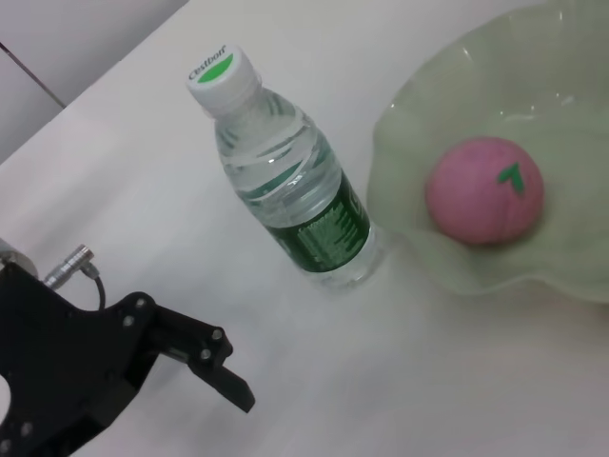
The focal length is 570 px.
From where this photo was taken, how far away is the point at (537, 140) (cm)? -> The depth is 39.0 centimetres.
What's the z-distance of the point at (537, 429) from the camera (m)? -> 0.297 metres or so.
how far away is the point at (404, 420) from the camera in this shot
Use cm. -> Maybe 32.6 centimetres.
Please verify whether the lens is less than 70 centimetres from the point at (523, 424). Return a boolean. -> true
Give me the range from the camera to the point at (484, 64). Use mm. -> Roughly 393 millimetres.
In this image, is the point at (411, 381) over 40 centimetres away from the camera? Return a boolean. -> false
